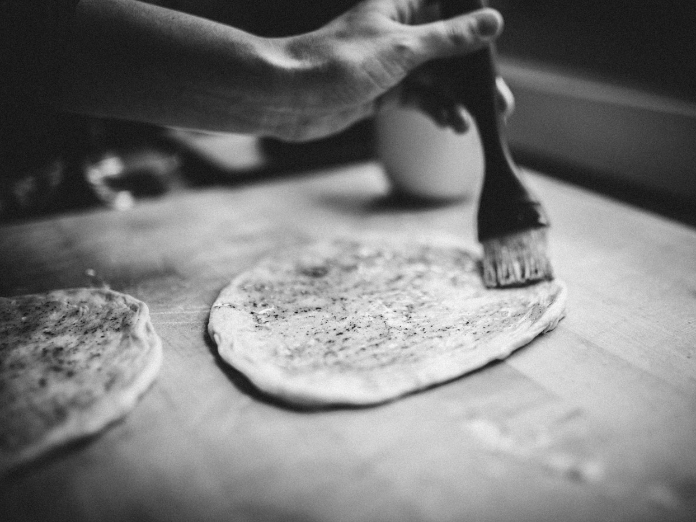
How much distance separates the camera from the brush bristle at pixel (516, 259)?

45.5 centimetres.

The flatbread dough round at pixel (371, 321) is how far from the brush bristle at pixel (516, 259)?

9.5 centimetres.

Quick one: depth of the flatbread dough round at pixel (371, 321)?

42.6 centimetres.

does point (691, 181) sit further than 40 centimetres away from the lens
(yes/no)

Yes.

